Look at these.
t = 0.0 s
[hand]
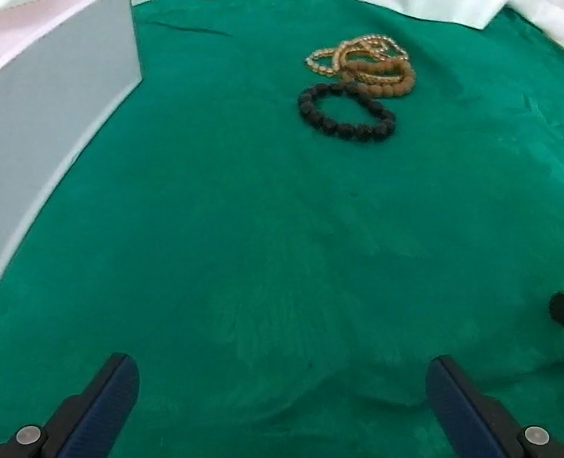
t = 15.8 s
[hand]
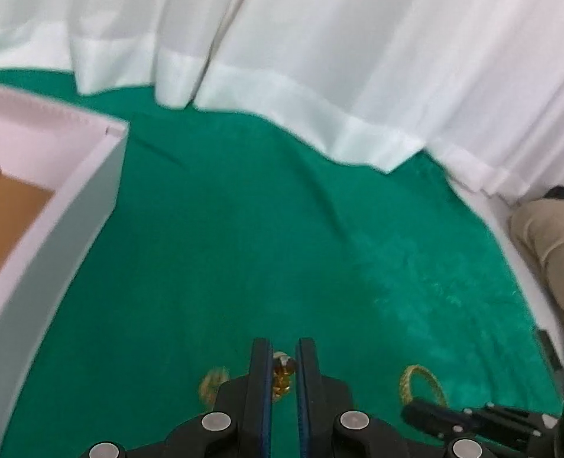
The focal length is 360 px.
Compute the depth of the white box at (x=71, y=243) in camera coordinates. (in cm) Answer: 23.8
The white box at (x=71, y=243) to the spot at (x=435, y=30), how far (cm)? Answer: 55.7
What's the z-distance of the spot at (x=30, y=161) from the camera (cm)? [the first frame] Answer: 17.1
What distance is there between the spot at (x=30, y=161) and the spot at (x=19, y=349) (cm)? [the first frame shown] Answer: 10.5
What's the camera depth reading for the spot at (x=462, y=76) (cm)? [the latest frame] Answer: 53.1
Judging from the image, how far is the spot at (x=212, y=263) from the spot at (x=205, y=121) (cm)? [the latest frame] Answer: 25.0
